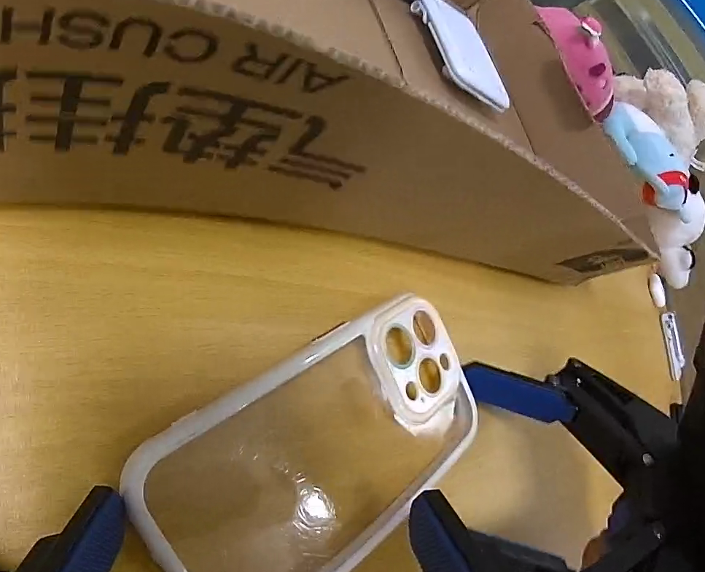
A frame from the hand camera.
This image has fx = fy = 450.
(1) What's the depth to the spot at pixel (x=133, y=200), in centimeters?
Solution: 12.4 centimeters.
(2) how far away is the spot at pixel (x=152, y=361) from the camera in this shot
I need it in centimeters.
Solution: 12.0 centimeters.
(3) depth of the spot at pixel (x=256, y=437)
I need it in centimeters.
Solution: 13.0 centimeters.
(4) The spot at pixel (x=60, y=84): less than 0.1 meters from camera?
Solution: Yes.
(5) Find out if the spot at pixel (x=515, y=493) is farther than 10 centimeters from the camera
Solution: Yes.
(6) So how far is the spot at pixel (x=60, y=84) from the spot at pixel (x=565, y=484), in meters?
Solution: 0.314 meters.
